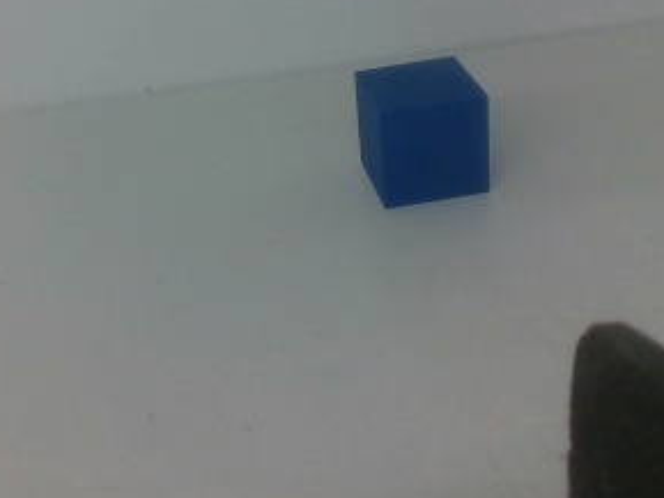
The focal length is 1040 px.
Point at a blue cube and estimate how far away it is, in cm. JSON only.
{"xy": [421, 99], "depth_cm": 47.2}
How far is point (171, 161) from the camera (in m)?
0.574
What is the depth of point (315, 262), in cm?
46.5
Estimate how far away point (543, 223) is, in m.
0.468
